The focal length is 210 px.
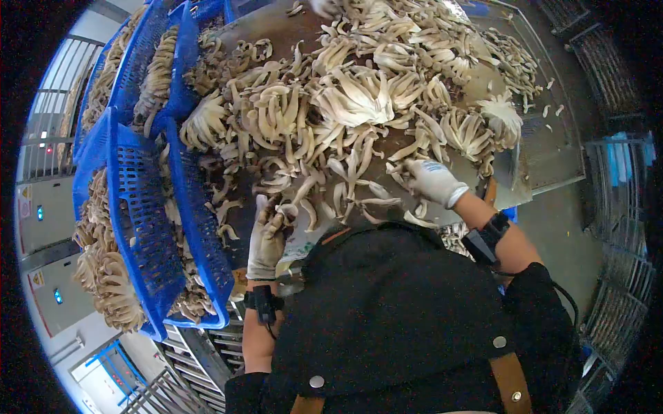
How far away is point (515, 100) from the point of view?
50.0cm

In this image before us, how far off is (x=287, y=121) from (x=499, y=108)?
0.496m

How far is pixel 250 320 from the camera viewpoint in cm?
35.3

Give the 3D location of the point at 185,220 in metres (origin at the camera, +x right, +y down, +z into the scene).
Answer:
(-0.378, 0.017, 0.424)

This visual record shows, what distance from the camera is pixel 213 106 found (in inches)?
16.94

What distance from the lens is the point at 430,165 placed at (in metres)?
0.376

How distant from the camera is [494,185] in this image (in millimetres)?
460

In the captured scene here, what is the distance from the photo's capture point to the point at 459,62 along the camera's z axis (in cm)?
40.0

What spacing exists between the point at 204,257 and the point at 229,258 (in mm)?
138

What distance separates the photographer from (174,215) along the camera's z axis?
39.9cm

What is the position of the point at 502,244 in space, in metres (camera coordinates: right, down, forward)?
(0.273, 0.050, 0.272)

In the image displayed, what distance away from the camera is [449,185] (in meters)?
0.343

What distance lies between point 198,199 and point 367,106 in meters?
0.480

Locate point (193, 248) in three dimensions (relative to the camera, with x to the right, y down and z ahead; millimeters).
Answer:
(-354, 85, 428)

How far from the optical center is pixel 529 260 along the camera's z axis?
0.259 m

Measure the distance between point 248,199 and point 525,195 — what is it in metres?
0.830
